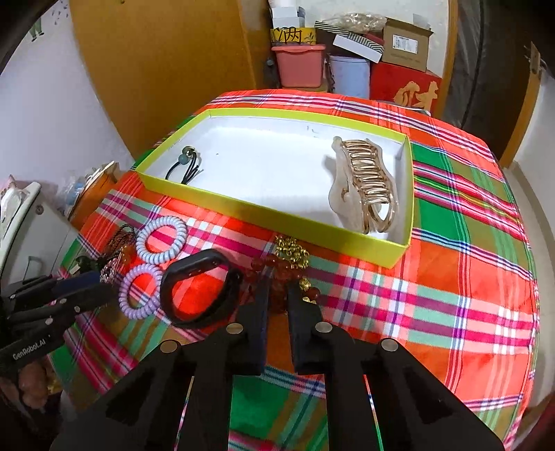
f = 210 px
- How far into the scene is the plaid cloth seen at <451, 295>, counting from the camera? No need to be exact.
- That's 5 in.
- camera distance: the wooden cabinet seen at <156, 69> less than the spot at <330, 286>?
- no
- What's the distance to the yellow-green box seen at <243, 205> from the camera position? No need to be exact.
- Close to 6 in.
- How far is the spot at <122, 131> beyond the spot at <266, 109> as seen from the camera? No need to be exact.
- About 23 in further away.
- depth from camera for the spot at <428, 358>
No need to be exact.
- Close to 4 in.
- Order the spot at <350, 222> and the spot at <199, 348> by distance to the camera: which is closest?
- The spot at <199, 348>, by the look of it.
- depth of the spot at <273, 122>
No need to be exact.
- Around 10 in.
- Find the real distance, not the image one, between the yellow-green box seen at <243, 205> and the spot at <350, 222>. No need to be exact.
- roughly 3 in
